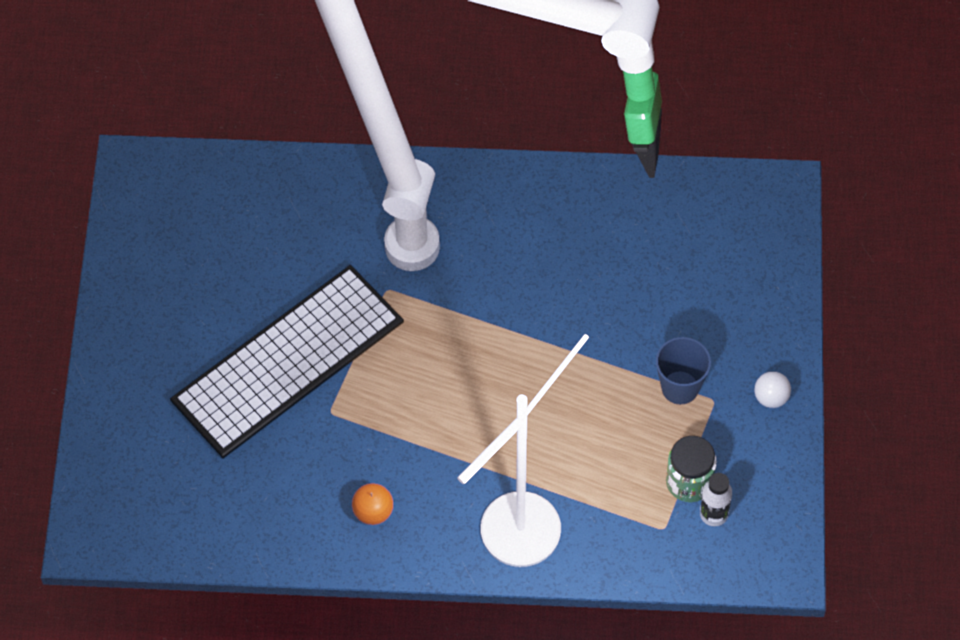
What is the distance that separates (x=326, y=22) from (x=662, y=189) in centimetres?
80.8

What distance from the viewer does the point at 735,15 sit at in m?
5.375

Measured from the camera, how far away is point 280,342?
4.325 m

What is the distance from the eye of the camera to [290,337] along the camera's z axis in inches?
170.43

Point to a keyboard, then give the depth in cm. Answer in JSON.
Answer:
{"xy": [286, 361], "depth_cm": 430.9}

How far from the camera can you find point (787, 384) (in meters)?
4.251

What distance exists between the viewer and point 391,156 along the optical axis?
414.1 centimetres

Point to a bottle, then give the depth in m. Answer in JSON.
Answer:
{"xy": [716, 500], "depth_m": 4.118}

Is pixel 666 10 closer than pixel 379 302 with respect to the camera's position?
No

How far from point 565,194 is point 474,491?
1.766 feet

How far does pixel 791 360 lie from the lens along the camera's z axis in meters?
4.321

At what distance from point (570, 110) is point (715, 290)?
3.220 ft

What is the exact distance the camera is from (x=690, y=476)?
4130mm

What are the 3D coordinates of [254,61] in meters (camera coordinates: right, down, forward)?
(-0.429, -0.491, 5.336)

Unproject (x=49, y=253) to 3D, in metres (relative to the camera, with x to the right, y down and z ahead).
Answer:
(-0.789, -0.122, 5.141)

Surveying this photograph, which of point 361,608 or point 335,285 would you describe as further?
point 361,608

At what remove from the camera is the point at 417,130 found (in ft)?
17.255

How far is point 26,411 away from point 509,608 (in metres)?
0.937

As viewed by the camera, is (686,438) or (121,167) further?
(121,167)
